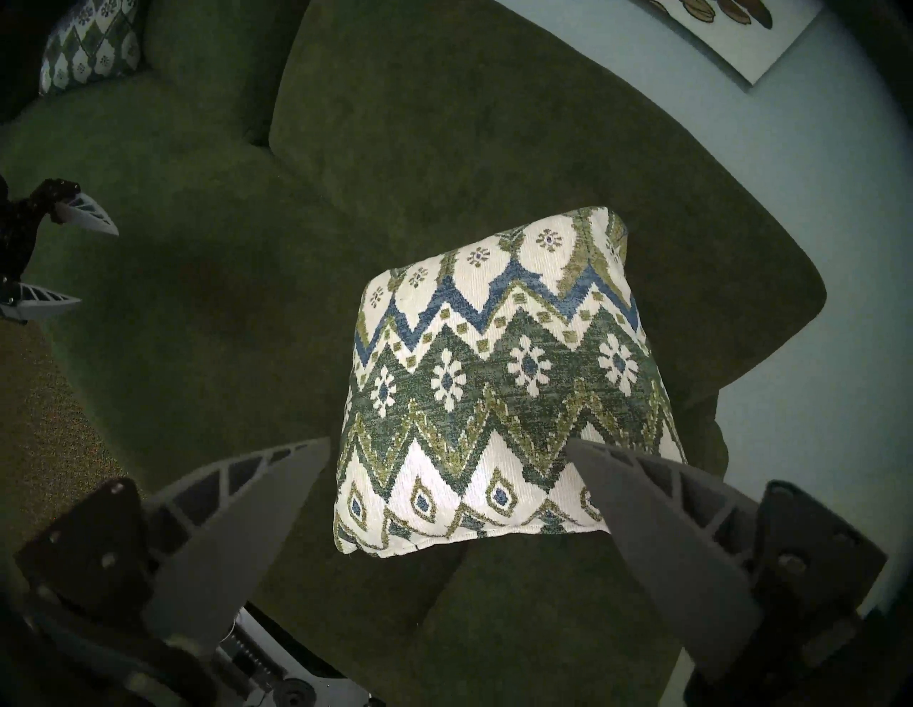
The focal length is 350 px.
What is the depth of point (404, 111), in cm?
50.8
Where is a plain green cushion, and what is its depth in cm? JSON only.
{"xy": [451, 123], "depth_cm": 49.1}
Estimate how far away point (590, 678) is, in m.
0.277
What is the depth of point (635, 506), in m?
0.078
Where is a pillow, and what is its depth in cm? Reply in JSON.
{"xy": [502, 347], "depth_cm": 34.1}
